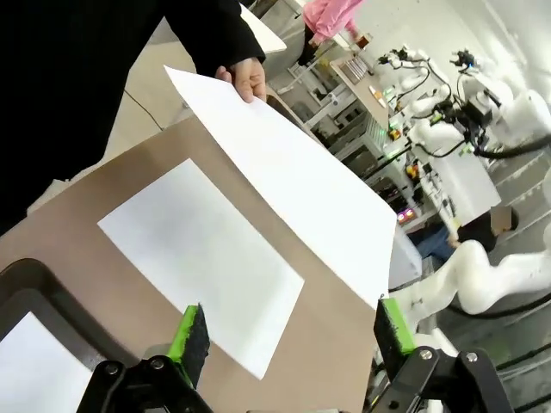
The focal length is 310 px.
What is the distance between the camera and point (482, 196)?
1938 millimetres

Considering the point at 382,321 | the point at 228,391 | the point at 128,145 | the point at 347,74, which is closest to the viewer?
the point at 382,321

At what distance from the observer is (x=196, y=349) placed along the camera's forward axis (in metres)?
0.12

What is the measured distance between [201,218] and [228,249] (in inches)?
2.44

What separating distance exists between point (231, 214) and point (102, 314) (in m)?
0.27

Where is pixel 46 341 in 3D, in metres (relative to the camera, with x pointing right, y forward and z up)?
(-0.221, 0.226, -0.129)

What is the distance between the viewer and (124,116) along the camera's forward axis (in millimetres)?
1571

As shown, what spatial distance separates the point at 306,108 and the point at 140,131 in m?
1.24

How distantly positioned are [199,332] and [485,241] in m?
3.08

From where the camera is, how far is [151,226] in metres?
0.39

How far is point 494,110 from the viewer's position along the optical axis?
0.60m

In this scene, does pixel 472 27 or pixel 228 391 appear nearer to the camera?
pixel 228 391

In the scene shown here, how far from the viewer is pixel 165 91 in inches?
75.85

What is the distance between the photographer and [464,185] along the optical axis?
2.05 metres

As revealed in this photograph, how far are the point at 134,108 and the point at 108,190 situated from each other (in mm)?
1535

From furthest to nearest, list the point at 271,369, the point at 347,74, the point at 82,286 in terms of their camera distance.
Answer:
the point at 347,74, the point at 271,369, the point at 82,286

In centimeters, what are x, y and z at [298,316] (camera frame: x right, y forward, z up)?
(4.1, 49.6, -17.8)

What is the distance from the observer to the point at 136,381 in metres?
0.09

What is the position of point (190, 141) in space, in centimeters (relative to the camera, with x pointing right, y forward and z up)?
(-14.7, 53.1, 12.0)

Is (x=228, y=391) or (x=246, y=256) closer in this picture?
(x=228, y=391)

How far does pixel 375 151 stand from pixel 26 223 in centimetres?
209.3

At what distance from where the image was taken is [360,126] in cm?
248.7
